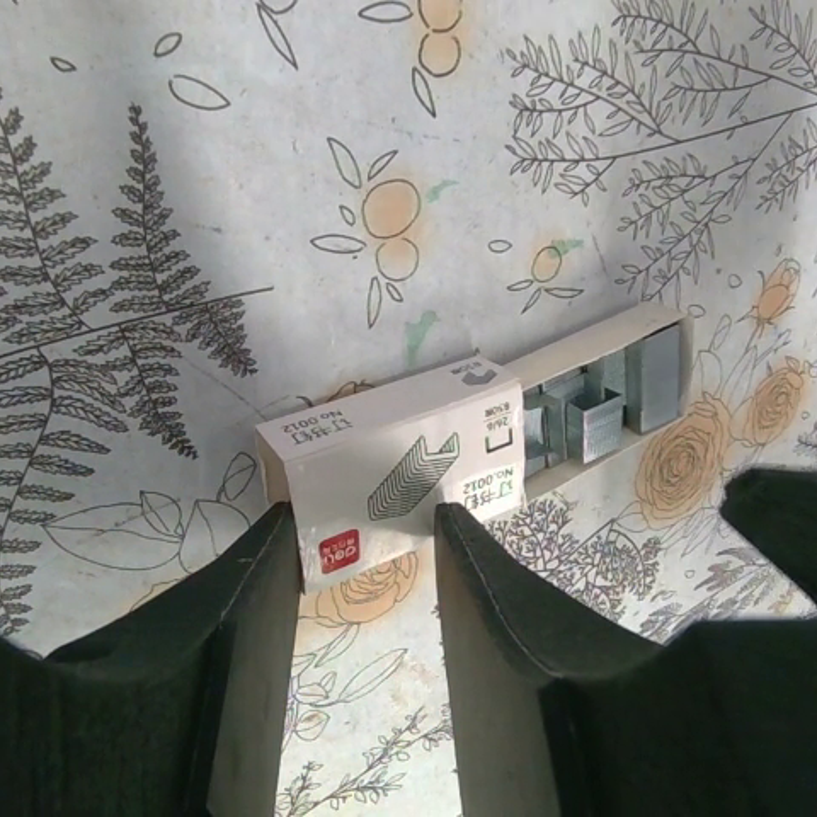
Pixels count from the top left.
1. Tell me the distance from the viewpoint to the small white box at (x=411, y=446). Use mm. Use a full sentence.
From the lens, the small white box at (x=411, y=446) is about 142 millimetres away.
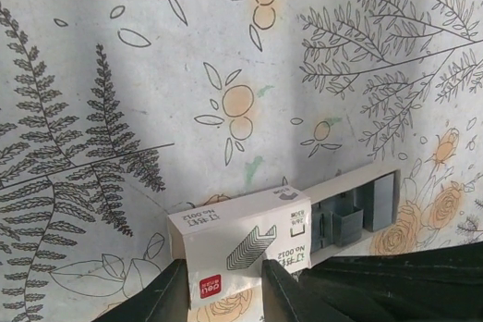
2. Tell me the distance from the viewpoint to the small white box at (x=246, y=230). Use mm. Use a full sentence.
From the lens, the small white box at (x=246, y=230) is about 141 millimetres away.
